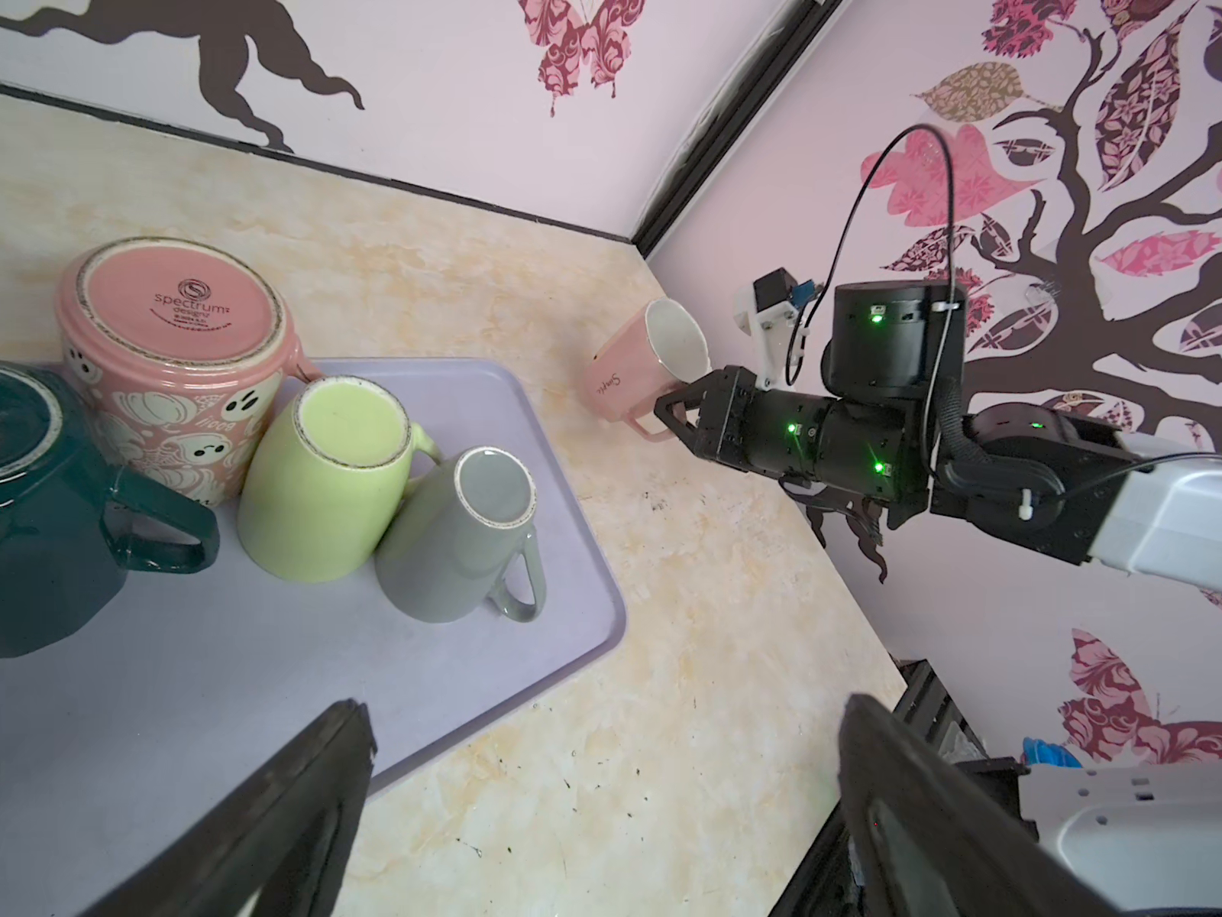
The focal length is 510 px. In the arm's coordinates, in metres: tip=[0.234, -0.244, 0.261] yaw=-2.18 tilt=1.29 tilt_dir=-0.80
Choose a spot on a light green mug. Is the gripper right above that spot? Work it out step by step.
Light green mug: at (329, 466)
Where the gripper would land: (316, 872)
Error right in the image ≈ -0.063 m (as if seen from straight overhead; perspective puts the point's pixel right of the landing spot)
Error up in the image ≈ 0.132 m
Image right, in the arm's axes = (cos(yaw), sin(yaw)) = (cos(-2.18), sin(-2.18)) = (-0.572, -0.820)
Image up, in the arm's axes = (-sin(yaw), cos(yaw)) = (0.820, -0.572)
Move = error right * image right + error up * image up = -0.063 * (-0.572, -0.820) + 0.132 * (0.820, -0.572) = (0.144, -0.024) m
New position = tip + move = (0.234, -0.244) + (0.144, -0.024) = (0.378, -0.268) m
Distance to move = sqrt(0.144^2 + (-0.024)^2) = 0.146 m
Lined up (within 0.02 m)? 0.146 >= 0.02, so no
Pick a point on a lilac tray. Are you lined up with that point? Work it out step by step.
Lilac tray: at (39, 769)
Where the gripper would land: (316, 872)
Error right in the image ≈ -0.119 m
Error up in the image ≈ 0.025 m
Image right, in the arm's axes = (cos(yaw), sin(yaw)) = (cos(-2.18), sin(-2.18)) = (-0.572, -0.820)
Image up, in the arm's axes = (-sin(yaw), cos(yaw)) = (0.820, -0.572)
Move = error right * image right + error up * image up = -0.119 * (-0.572, -0.820) + 0.025 * (0.820, -0.572) = (0.089, 0.083) m
New position = tip + move = (0.234, -0.244) + (0.089, 0.083) = (0.323, -0.161) m
Distance to move = sqrt(0.089^2 + 0.083^2) = 0.122 m
Lined up (within 0.02 m)? 0.122 >= 0.02, so no
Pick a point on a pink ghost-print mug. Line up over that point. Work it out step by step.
Pink ghost-print mug: at (182, 348)
Where the gripper would land: (316, 872)
Error right in the image ≈ -0.133 m
Error up in the image ≈ 0.149 m
Image right, in the arm's axes = (cos(yaw), sin(yaw)) = (cos(-2.18), sin(-2.18)) = (-0.572, -0.820)
Image up, in the arm's axes = (-sin(yaw), cos(yaw)) = (0.820, -0.572)
Move = error right * image right + error up * image up = -0.133 * (-0.572, -0.820) + 0.149 * (0.820, -0.572) = (0.198, 0.024) m
New position = tip + move = (0.234, -0.244) + (0.198, 0.024) = (0.432, -0.220) m
Distance to move = sqrt(0.198^2 + 0.024^2) = 0.199 m
Lined up to begin with (within 0.02 m)? 0.199 >= 0.02, so no
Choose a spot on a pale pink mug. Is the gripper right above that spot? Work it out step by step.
Pale pink mug: at (650, 341)
Where the gripper would land: (316, 872)
Error right in the image ≈ 0.135 m
Error up in the image ≈ 0.349 m
Image right, in the arm's axes = (cos(yaw), sin(yaw)) = (cos(-2.18), sin(-2.18)) = (-0.572, -0.820)
Image up, in the arm's axes = (-sin(yaw), cos(yaw)) = (0.820, -0.572)
Move = error right * image right + error up * image up = 0.135 * (-0.572, -0.820) + 0.349 * (0.820, -0.572) = (0.209, -0.310) m
New position = tip + move = (0.234, -0.244) + (0.209, -0.310) = (0.443, -0.554) m
Distance to move = sqrt(0.209^2 + (-0.310)^2) = 0.374 m
Lined up (within 0.02 m)? 0.374 >= 0.02, so no
